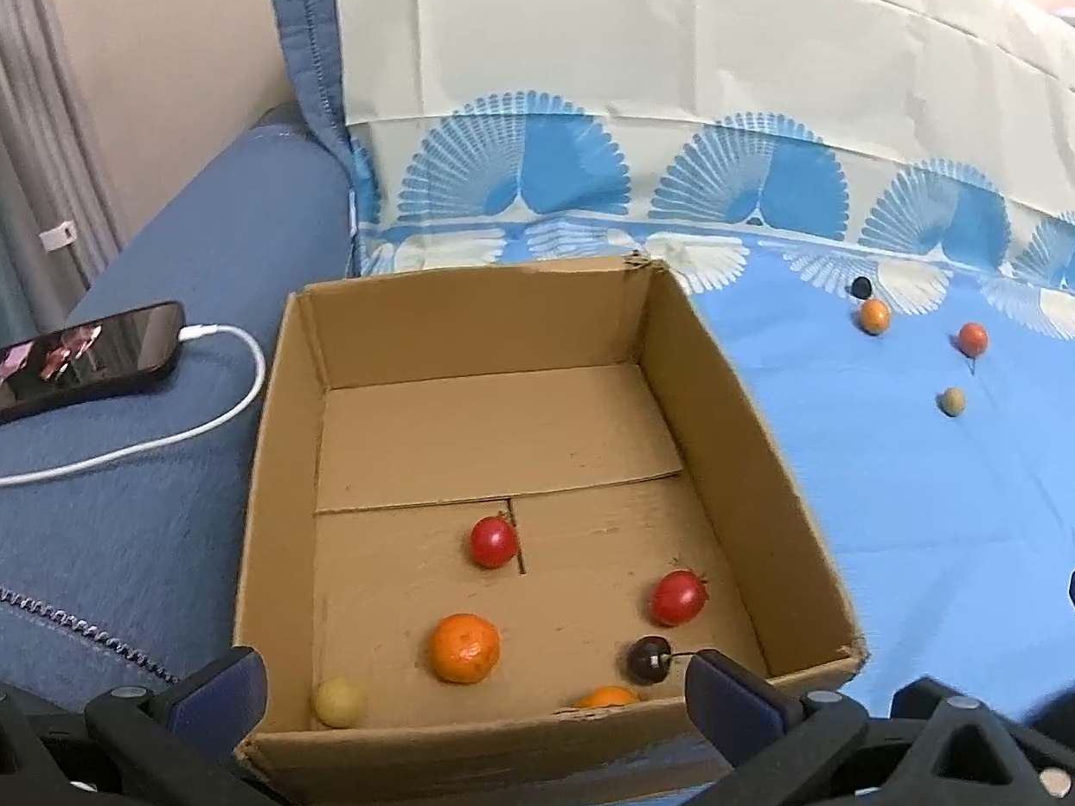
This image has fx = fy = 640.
Is it true or false that the red tomato seen at (x=677, y=598) lies on the side of the phone opposite the right?
false
If you numbered the orange seen at (x=465, y=645) and the phone from right to left, which would get number 1: the phone or the orange seen at (x=465, y=645)?
the orange
If the picture were reflected across its vertical centre line, is the orange seen at (x=465, y=645) then to the right or left of the red tomato seen at (x=677, y=598)?
right
Compared with the cardboard box seen at (x=572, y=399), is the orange seen at (x=465, y=645) the object that calls for a narrower grip from the robot hand?
yes
